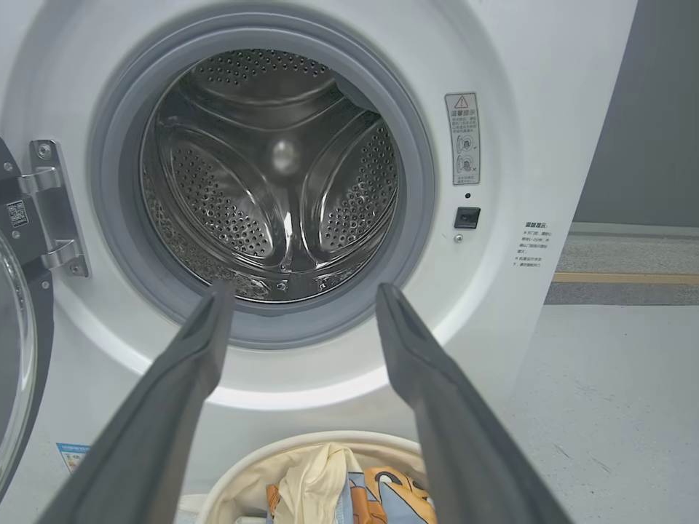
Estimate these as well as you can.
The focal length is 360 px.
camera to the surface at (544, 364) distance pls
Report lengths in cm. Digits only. 100.6
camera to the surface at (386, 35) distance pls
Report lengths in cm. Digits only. 32.0
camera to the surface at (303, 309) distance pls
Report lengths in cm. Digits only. 46.0
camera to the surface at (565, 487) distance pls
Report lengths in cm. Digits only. 65.8
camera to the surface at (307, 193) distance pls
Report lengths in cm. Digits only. 77.9
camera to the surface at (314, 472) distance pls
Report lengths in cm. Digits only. 37.7
